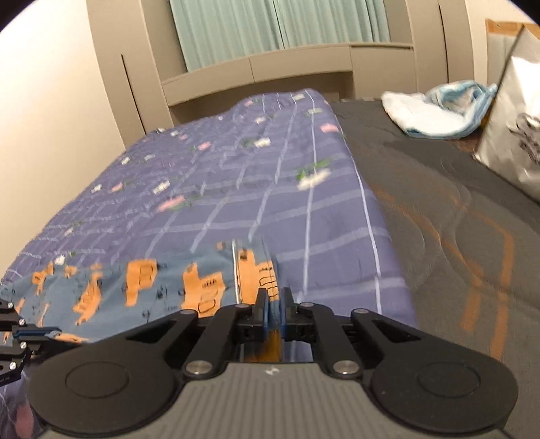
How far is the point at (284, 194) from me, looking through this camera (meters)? 0.362 m
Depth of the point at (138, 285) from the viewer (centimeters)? 25.1 cm
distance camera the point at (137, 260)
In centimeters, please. 30.1 cm
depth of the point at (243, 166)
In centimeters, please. 48.1 cm
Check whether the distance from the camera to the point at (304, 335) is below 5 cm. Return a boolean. False
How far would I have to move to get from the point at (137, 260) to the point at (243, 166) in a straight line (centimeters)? 27.7 cm
